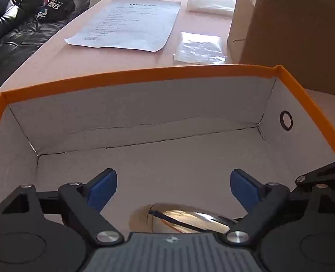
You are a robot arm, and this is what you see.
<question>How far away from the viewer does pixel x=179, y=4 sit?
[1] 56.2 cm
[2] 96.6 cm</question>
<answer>1</answer>
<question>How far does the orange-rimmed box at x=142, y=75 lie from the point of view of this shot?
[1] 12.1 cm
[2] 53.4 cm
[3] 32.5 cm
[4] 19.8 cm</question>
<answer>4</answer>
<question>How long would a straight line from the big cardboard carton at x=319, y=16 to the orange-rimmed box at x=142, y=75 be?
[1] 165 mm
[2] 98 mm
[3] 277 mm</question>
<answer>3</answer>
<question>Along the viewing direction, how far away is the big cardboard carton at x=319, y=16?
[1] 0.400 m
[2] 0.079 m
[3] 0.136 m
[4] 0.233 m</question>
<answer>4</answer>
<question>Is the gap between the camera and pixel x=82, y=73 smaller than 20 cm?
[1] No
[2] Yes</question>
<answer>1</answer>
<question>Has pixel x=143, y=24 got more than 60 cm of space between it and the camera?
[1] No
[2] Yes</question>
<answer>1</answer>
